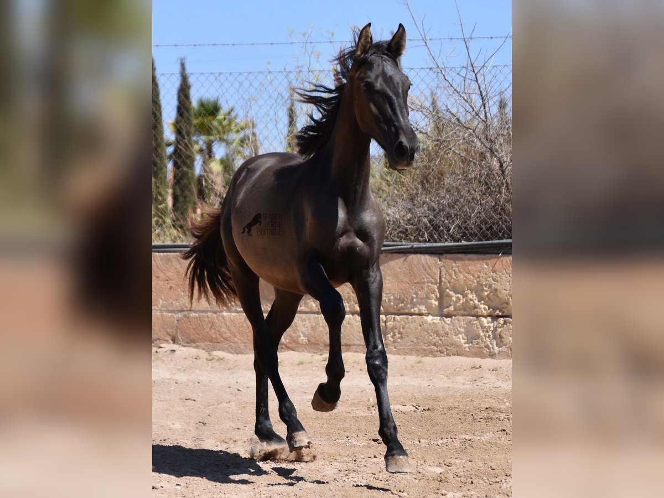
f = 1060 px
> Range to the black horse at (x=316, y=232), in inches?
171.8 inches
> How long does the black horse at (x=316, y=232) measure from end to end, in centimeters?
180.1 centimeters
